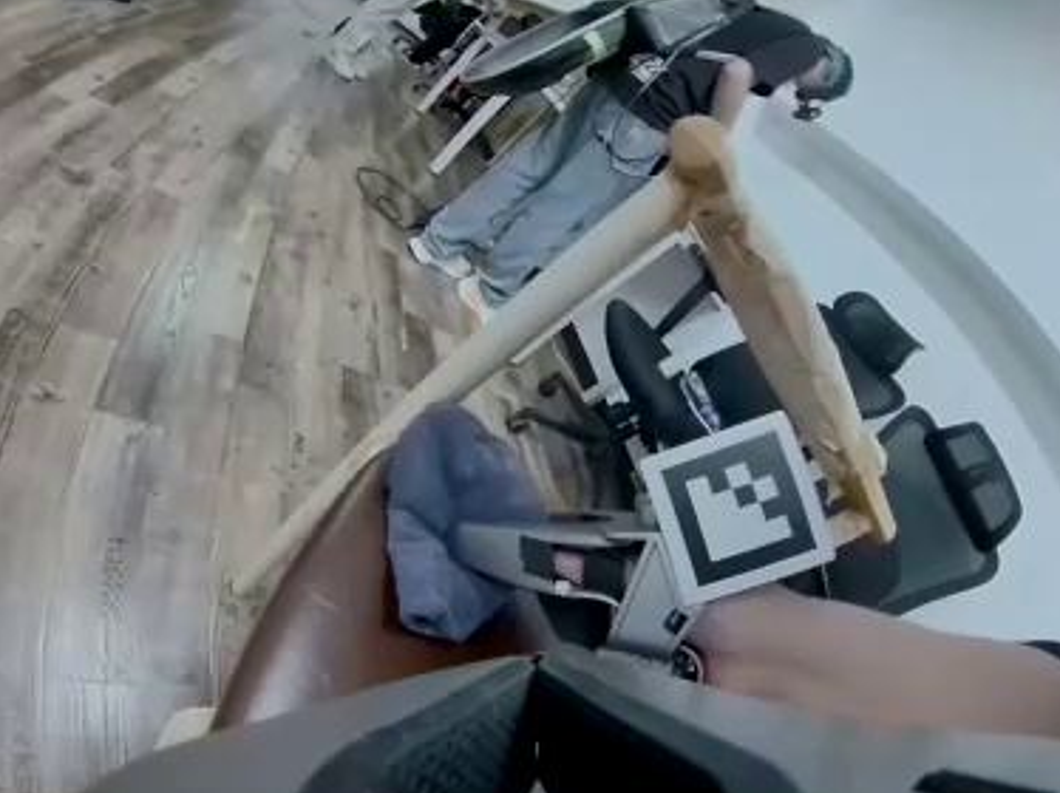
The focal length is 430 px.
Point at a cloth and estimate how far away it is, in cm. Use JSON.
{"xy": [443, 511], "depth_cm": 25.5}
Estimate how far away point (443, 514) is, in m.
0.255
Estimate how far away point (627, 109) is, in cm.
95.0
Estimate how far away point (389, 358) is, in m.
0.992
